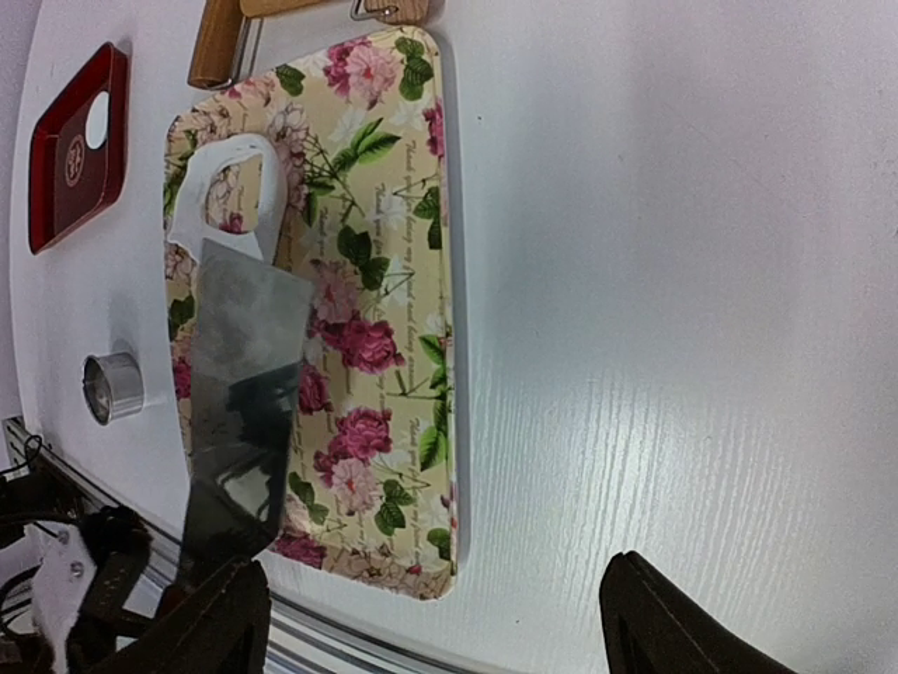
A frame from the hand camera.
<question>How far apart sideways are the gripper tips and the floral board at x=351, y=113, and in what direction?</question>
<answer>That's 1.9 in to the left.</answer>
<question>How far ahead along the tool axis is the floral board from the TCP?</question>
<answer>7.8 in in the pointing direction.</answer>
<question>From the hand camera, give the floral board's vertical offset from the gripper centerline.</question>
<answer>Move 3.5 in up.</answer>
